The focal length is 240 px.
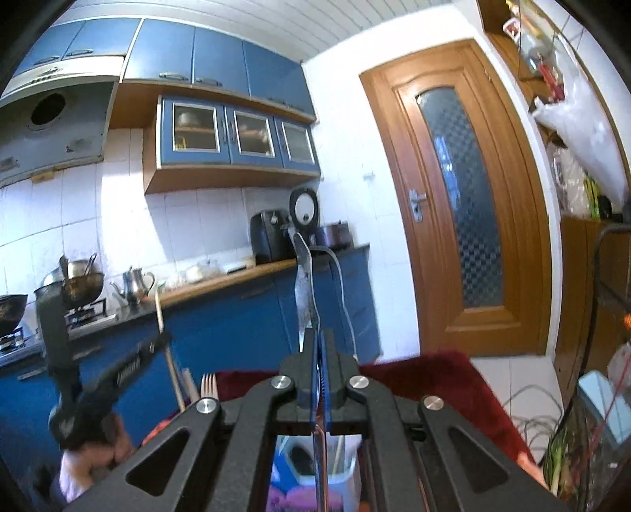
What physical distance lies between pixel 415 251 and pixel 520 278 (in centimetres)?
64.9

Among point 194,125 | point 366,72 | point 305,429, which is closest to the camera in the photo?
point 305,429

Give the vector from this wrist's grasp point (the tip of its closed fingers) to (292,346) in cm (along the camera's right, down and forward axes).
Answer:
(-10.3, 27.0, 85.3)

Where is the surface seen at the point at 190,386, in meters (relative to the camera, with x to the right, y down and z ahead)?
(-0.150, 0.135, 0.238)

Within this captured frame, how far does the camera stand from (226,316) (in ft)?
2.517

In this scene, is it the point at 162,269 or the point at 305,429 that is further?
the point at 162,269

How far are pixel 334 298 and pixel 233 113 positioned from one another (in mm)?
1144

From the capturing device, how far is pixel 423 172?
116.0 cm

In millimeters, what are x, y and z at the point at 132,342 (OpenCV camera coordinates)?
(-514, 194, 513)

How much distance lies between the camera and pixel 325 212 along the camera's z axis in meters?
1.653

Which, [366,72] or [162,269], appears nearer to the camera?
[162,269]

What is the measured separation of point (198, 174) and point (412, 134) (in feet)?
3.819

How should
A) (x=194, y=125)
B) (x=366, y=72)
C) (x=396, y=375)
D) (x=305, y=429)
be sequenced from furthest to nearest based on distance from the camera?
(x=366, y=72), (x=194, y=125), (x=396, y=375), (x=305, y=429)

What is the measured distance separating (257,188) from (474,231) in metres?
1.356

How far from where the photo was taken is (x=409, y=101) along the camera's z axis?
42.13 inches

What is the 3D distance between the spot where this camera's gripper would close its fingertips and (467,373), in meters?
0.347

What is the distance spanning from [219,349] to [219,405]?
0.758m

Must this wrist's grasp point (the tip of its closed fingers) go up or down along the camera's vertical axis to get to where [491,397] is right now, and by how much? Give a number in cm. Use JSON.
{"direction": "down", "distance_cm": 14.3}

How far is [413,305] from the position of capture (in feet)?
4.623

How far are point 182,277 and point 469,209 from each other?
4.747ft

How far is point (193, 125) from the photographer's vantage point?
0.876 meters

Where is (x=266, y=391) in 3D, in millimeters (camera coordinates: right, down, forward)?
(-17, 40, 73)

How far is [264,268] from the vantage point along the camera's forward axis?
0.936 metres

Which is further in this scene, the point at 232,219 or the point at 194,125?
the point at 232,219

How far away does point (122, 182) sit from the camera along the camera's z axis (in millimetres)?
857

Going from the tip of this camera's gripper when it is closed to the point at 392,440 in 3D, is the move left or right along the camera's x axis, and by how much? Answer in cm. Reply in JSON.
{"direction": "right", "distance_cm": 1.9}

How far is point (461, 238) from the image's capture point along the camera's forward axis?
3.715 ft
